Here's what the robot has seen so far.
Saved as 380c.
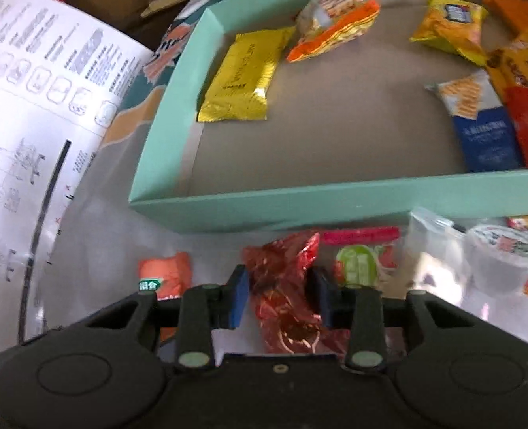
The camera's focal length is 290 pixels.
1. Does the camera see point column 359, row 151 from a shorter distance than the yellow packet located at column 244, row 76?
Yes.
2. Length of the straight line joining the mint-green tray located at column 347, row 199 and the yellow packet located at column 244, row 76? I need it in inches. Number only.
6.2
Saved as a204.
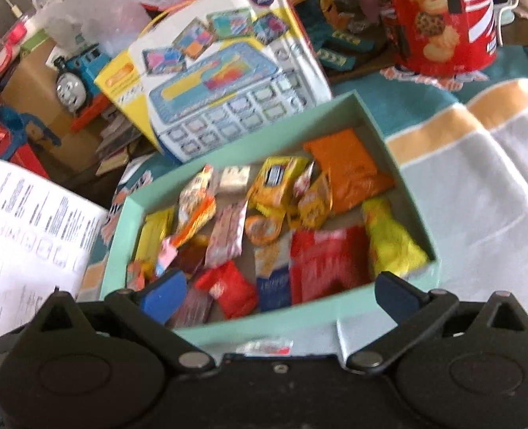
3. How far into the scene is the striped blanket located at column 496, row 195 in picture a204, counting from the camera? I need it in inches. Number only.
8.7
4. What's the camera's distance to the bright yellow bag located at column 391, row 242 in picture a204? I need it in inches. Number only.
8.0
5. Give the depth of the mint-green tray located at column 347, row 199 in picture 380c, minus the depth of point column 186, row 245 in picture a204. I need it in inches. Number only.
-9.4
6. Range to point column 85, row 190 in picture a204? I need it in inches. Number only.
29.6
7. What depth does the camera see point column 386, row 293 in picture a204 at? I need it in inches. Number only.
4.3
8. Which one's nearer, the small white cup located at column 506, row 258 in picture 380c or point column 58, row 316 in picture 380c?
small white cup located at column 506, row 258 in picture 380c
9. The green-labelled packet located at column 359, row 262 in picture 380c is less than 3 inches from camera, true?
No.
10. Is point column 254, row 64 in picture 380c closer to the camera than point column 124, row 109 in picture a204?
Yes.
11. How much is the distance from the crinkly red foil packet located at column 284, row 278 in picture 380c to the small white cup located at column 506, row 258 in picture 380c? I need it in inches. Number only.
4.6
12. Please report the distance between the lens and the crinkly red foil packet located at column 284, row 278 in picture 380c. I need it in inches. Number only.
5.4
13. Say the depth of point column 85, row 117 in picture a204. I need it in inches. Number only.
22.7
